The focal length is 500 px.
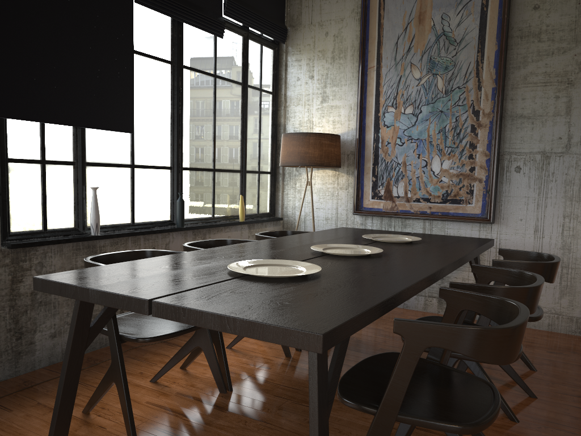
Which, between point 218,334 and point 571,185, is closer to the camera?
point 218,334

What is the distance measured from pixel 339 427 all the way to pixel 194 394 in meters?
1.07

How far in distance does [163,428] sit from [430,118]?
171 inches

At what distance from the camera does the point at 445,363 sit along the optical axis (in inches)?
109

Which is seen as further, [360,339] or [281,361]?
[360,339]

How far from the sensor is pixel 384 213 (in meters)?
6.00

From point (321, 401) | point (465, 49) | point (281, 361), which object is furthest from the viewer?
point (465, 49)

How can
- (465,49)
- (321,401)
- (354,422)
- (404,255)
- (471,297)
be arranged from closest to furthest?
(321,401) < (471,297) < (354,422) < (404,255) < (465,49)

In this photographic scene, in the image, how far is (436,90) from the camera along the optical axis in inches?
223

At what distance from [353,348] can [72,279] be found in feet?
9.22

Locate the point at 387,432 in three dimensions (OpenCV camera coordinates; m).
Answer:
(0.39, 0.79, 2.00)

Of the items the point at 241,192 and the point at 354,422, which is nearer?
the point at 354,422

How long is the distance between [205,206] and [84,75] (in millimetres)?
1965

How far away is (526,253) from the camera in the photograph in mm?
4130

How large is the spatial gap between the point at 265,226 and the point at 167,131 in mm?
1989

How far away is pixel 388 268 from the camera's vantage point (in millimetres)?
3016

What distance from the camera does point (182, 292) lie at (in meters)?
2.24

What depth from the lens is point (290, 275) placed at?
2.59 m

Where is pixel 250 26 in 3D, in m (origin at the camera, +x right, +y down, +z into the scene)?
(-0.47, -2.45, 5.92)

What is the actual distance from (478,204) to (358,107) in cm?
182

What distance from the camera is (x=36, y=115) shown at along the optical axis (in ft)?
12.3

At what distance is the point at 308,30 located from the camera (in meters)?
6.47

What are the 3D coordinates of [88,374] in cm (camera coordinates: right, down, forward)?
(-153, 107, 381)
